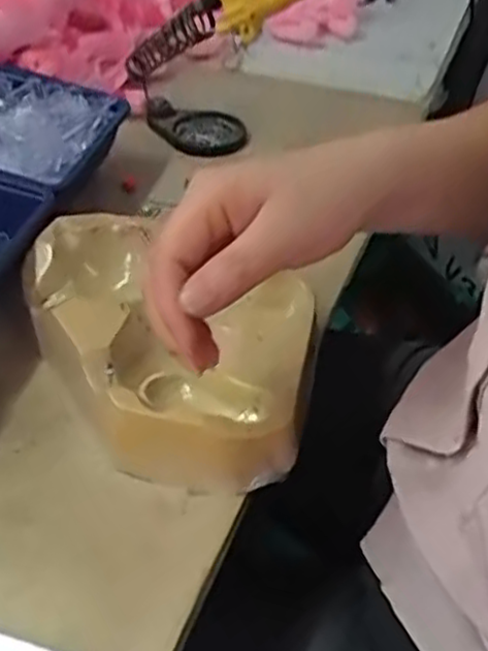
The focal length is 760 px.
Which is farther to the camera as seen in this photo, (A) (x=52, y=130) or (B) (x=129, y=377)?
(A) (x=52, y=130)

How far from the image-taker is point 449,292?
1078 mm

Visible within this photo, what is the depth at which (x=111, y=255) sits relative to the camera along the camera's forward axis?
50.0cm

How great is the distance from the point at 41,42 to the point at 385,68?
1.362 feet

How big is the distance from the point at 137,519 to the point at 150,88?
445 mm

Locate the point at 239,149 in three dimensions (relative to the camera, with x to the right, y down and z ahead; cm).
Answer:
(-0.4, -15.3, 68.3)

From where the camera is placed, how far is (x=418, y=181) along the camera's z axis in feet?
1.319

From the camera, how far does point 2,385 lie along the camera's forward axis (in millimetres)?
457

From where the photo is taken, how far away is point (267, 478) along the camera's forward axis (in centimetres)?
40.4

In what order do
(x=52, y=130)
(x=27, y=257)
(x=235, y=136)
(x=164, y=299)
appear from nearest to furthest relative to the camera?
1. (x=164, y=299)
2. (x=27, y=257)
3. (x=52, y=130)
4. (x=235, y=136)

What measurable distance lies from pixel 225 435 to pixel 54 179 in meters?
0.286

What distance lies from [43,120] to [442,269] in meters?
0.658

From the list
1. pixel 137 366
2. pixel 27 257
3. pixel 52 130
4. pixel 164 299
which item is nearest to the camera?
pixel 164 299

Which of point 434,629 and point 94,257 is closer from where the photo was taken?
point 434,629

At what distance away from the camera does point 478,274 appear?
1048mm

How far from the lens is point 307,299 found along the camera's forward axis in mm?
460

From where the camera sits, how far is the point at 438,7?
3.223ft

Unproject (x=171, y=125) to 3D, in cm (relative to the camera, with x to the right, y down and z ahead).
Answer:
(-6.5, -17.8, 69.6)

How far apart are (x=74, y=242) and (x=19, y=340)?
76mm

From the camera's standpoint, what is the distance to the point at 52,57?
0.733 m

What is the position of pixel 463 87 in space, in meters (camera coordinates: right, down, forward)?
(0.250, -0.270, 0.904)

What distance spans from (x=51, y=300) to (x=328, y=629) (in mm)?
262

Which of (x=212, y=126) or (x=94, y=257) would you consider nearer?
(x=94, y=257)
